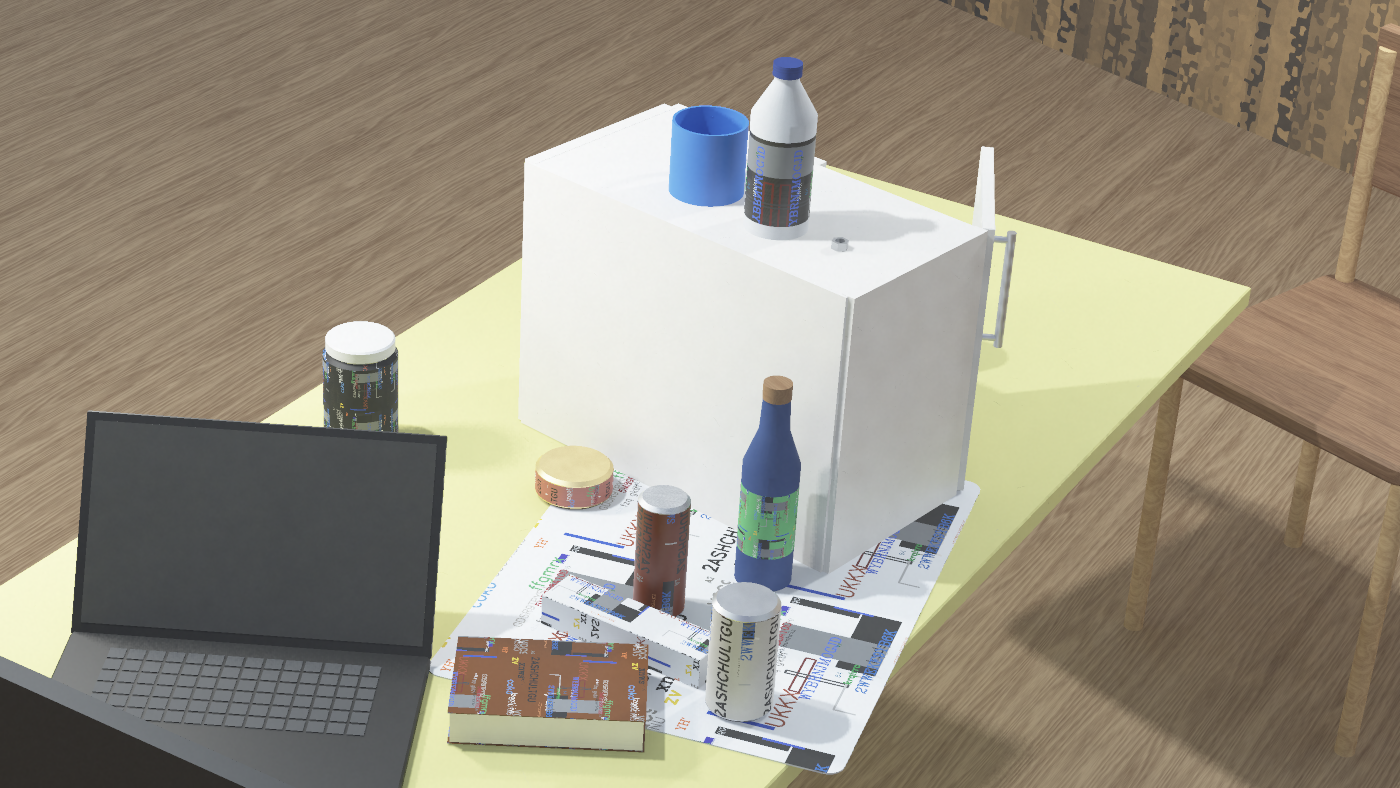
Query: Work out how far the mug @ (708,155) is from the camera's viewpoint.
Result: 9.0 ft.
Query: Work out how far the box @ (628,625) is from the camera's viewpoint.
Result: 8.5 ft.
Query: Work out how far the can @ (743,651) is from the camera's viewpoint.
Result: 8.1 ft.
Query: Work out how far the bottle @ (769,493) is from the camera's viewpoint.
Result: 8.7 ft.
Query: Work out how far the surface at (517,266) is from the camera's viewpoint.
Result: 11.0 ft.
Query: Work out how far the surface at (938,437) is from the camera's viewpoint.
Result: 9.3 ft.
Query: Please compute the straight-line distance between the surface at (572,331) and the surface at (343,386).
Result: 0.8 ft.
